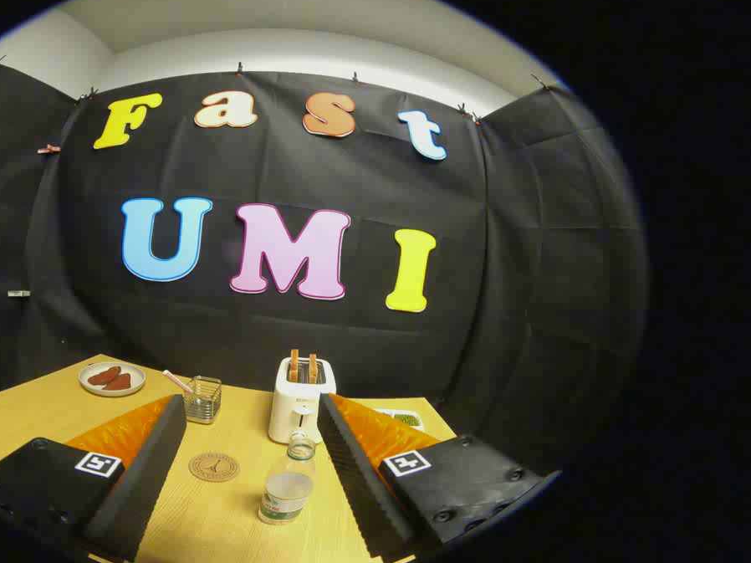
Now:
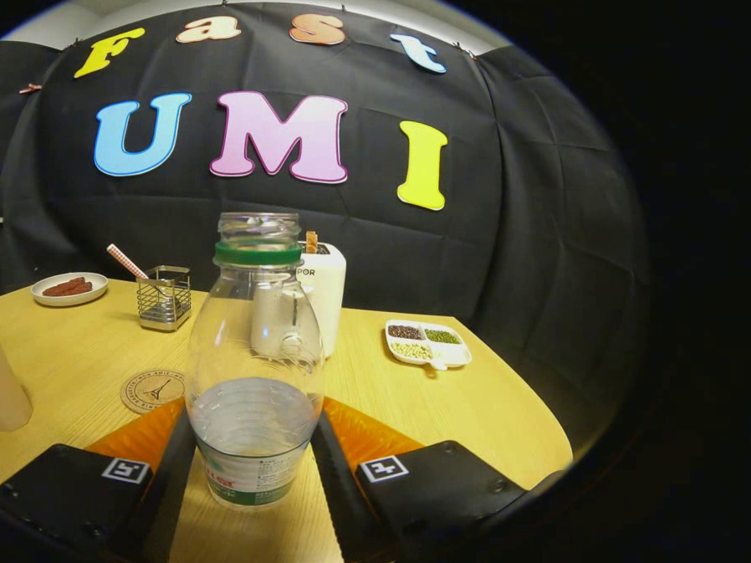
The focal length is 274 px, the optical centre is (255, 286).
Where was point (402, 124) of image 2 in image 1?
[397, 233]
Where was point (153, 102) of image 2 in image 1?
[176, 204]
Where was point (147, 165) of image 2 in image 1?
[174, 273]
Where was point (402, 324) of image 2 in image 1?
[379, 411]
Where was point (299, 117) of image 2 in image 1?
[308, 235]
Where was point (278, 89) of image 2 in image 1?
[291, 201]
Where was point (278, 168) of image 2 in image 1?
[287, 287]
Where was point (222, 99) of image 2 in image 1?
[240, 211]
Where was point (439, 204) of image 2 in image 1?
[421, 307]
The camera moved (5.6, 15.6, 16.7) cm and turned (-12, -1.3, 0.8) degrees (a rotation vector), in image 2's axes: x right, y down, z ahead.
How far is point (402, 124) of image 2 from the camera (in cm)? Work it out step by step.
Same point in image 1: (397, 233)
Lens distortion: too large to triangulate
Depth by eye ≈ 53.2 cm
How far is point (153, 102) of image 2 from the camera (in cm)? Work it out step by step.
Same point in image 1: (176, 204)
Lens distortion: too large to triangulate
Depth by eye ≈ 58.6 cm
